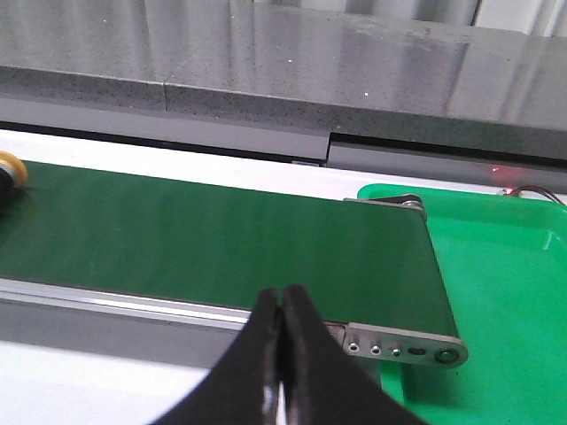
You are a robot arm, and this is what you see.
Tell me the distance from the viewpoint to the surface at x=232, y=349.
The range from the camera to the surface at x=232, y=349 is 82 mm.
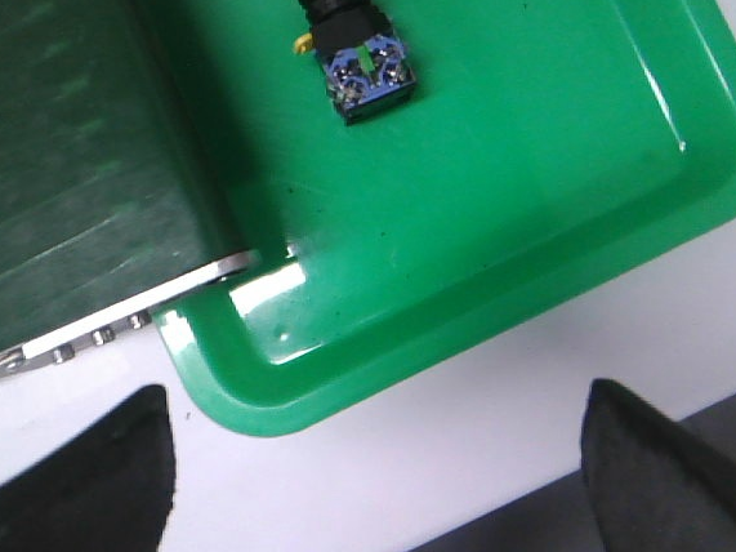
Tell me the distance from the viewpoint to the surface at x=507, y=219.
The range from the camera to the surface at x=507, y=219 is 286 mm.
